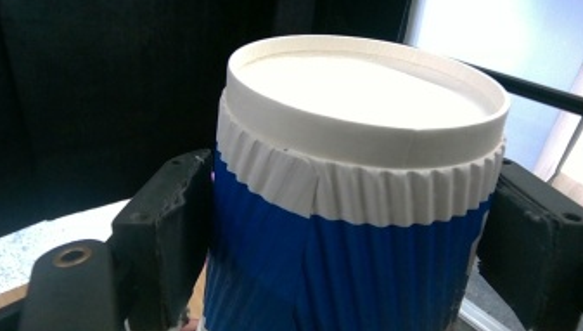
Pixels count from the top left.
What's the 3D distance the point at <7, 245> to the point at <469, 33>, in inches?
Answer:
~73.1 inches
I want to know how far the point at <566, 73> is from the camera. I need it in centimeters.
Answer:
~133.7 centimeters
